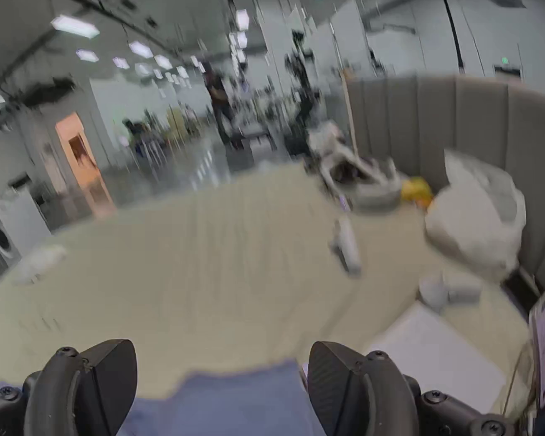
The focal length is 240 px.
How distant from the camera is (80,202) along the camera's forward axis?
13.451 ft

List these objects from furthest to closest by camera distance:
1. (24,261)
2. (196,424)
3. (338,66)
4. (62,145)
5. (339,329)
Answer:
(62,145), (338,66), (24,261), (339,329), (196,424)

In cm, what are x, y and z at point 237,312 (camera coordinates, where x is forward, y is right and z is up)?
(40.6, -5.9, -17.2)

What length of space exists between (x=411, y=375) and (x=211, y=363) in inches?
11.92

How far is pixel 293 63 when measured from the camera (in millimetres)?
2319

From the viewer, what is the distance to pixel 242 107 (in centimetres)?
381.7

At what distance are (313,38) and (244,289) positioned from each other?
4352 millimetres

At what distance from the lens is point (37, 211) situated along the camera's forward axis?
187.2 centimetres

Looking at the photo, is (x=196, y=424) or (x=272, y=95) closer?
(x=196, y=424)

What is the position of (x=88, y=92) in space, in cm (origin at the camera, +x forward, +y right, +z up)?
(500.0, -522.4, 398.1)

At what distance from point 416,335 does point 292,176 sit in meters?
0.77

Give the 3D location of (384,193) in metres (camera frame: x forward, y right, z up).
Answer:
(0.599, 0.300, 0.067)

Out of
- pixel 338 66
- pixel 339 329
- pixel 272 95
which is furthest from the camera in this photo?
pixel 272 95

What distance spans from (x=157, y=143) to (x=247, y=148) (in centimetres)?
316.7

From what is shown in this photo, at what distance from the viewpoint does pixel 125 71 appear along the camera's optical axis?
17.763 ft

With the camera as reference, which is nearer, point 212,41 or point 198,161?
point 198,161

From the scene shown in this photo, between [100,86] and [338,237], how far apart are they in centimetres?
802.4

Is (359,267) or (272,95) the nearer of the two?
(359,267)

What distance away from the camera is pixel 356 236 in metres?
0.55

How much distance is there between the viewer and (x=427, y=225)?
0.50 meters

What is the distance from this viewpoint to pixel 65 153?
521.0 centimetres

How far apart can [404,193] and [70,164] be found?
324.08 inches

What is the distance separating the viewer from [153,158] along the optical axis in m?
5.42
